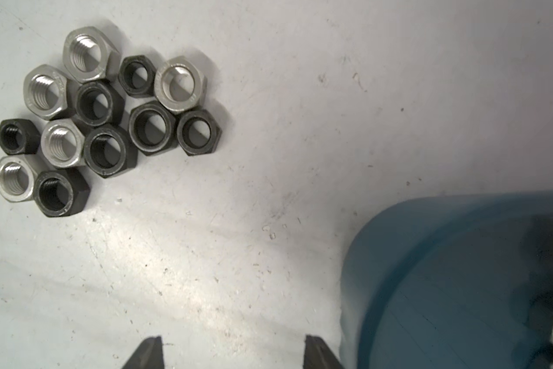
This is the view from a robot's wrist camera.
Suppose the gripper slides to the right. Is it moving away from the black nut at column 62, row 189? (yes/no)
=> yes
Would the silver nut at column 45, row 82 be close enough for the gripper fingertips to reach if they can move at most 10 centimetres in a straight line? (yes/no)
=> no
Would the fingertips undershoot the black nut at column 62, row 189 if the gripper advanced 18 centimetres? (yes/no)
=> no
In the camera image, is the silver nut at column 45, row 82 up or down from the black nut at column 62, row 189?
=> up
